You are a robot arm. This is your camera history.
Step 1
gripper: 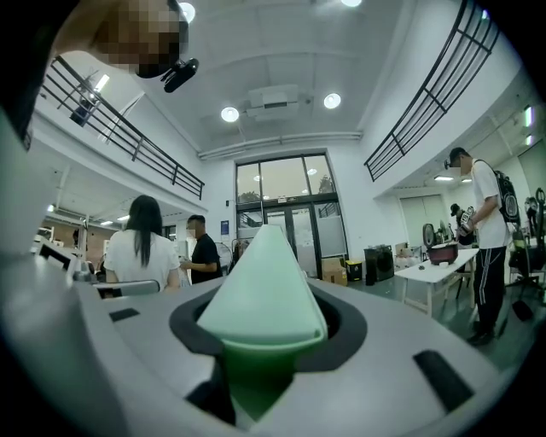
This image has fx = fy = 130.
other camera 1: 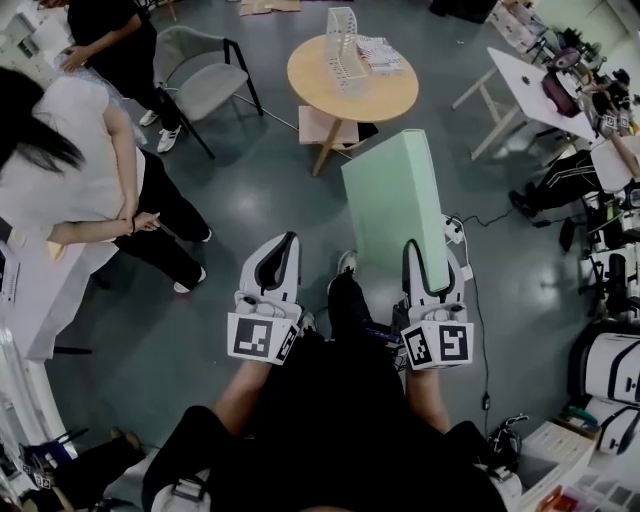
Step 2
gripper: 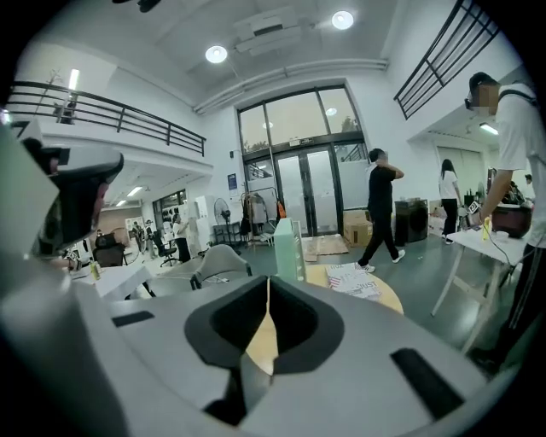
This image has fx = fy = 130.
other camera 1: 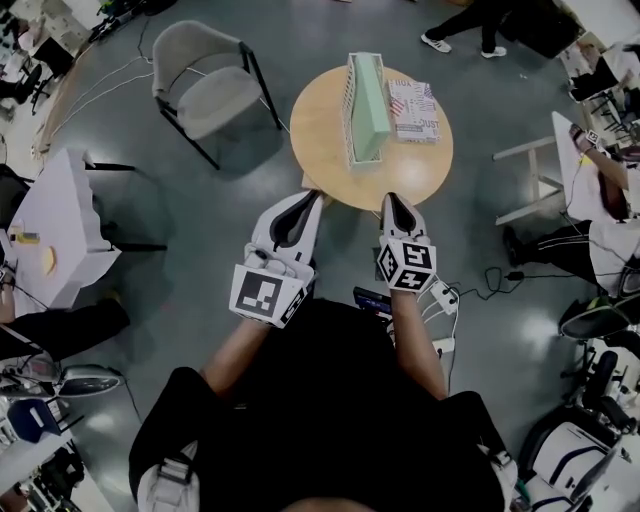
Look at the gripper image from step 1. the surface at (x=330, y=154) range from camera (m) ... 3.8
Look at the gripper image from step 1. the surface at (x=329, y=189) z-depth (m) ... 3.9
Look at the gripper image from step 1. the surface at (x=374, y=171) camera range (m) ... 3.2
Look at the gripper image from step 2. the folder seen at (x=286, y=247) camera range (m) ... 0.2
